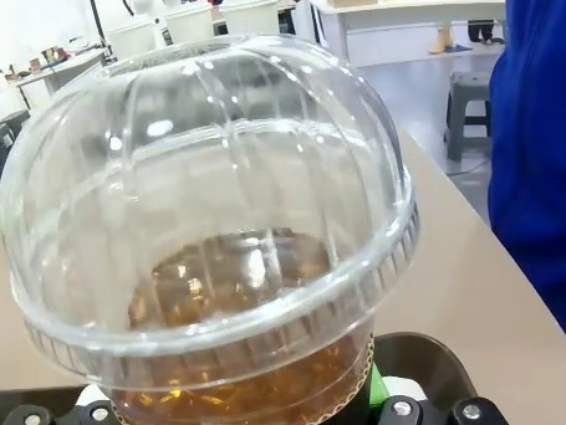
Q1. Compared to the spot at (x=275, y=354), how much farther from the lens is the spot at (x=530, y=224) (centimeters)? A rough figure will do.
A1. 33 centimeters

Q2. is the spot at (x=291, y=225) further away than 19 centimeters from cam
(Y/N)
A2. N

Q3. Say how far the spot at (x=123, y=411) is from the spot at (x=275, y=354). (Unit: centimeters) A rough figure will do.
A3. 4 centimeters

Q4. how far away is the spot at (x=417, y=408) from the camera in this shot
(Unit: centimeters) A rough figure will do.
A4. 9 centimeters

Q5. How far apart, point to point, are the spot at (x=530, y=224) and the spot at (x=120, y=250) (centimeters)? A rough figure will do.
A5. 43 centimeters

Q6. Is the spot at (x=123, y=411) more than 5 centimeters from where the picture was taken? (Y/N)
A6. Y

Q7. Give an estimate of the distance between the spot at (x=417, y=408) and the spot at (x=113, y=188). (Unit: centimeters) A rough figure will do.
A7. 8 centimeters

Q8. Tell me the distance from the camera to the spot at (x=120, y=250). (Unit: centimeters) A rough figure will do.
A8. 8 centimeters

